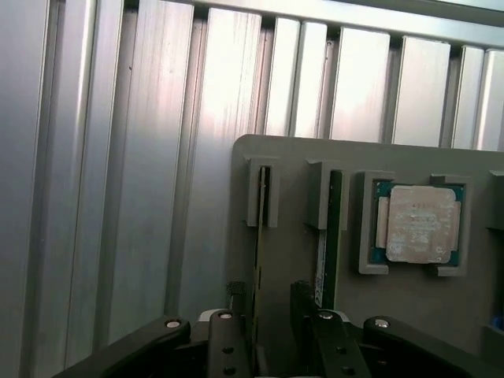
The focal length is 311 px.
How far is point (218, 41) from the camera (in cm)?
18.3
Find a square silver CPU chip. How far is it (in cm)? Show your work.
Pixel: (421, 225)
Edge pixels: (419, 263), (426, 186)
Apparent size = sqrt((426 - 419)**2 + (263 - 186)**2) = 77 px
True size ~ 4.3 cm
Distance from the camera = focal length * true size / apparent size = 311 * 4.3 / 77 = 17.4 cm
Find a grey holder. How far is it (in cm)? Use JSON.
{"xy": [291, 157], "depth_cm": 18.1}
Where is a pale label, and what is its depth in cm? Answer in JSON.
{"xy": [324, 252], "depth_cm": 16.9}
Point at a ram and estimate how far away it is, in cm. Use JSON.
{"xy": [258, 237], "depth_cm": 15.9}
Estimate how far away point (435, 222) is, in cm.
17.2
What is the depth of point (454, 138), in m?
0.194
